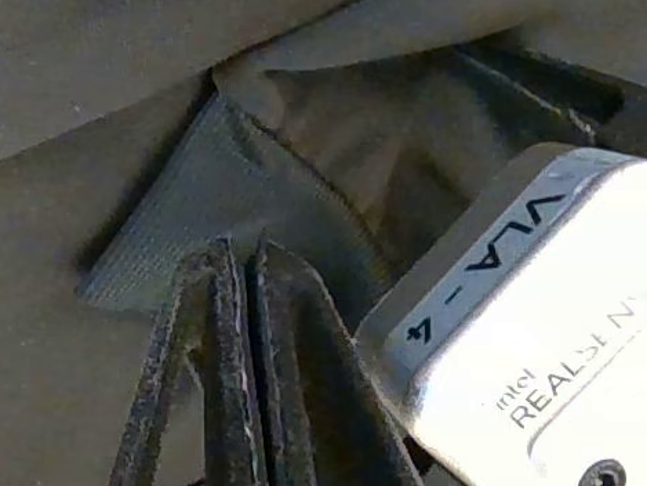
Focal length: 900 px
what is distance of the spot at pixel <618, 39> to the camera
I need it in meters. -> Approximately 0.238 m
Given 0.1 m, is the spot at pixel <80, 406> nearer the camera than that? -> Nope
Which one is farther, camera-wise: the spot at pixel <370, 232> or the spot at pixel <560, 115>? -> The spot at pixel <370, 232>
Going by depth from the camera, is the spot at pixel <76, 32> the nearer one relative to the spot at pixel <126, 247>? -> Yep
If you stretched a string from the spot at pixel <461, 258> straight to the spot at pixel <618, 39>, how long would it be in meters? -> Approximately 0.127 m
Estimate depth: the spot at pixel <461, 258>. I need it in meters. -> Approximately 0.134 m
